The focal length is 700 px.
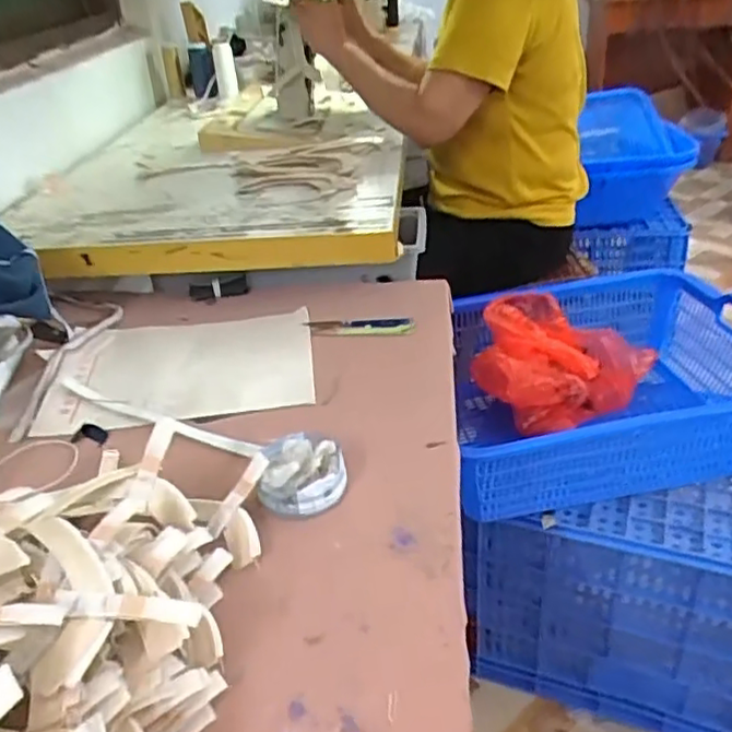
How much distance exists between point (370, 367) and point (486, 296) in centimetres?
49.9

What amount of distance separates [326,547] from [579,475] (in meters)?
0.514

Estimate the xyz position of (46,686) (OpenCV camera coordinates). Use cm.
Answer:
(-15.2, 15.2, 33.2)

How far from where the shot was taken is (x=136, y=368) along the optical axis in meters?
0.718

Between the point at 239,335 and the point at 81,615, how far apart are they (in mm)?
460

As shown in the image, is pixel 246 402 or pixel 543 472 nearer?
pixel 246 402

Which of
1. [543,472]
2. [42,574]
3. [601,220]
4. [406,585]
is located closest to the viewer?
[42,574]

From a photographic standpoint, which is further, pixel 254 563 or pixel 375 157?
pixel 375 157

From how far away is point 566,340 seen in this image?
1069mm

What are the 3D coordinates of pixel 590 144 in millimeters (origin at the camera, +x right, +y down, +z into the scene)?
(594, -586, 1855)

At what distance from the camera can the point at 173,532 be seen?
1.480ft

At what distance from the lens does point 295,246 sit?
787mm

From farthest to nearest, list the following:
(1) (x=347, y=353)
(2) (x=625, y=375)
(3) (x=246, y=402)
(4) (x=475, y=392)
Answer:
1. (4) (x=475, y=392)
2. (2) (x=625, y=375)
3. (1) (x=347, y=353)
4. (3) (x=246, y=402)

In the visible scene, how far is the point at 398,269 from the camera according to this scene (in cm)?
84.5

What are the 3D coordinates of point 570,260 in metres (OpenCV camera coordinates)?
(0.360, -0.185, 1.231)

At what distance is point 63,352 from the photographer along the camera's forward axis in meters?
0.748

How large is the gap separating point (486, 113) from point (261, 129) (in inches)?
14.98

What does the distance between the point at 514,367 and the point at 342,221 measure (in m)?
0.341

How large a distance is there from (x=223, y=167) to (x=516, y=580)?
74.6 centimetres

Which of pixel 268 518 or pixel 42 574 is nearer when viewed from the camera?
pixel 42 574

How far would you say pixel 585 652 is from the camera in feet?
3.475

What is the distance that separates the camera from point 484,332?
1161 millimetres

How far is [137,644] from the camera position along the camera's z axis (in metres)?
0.376
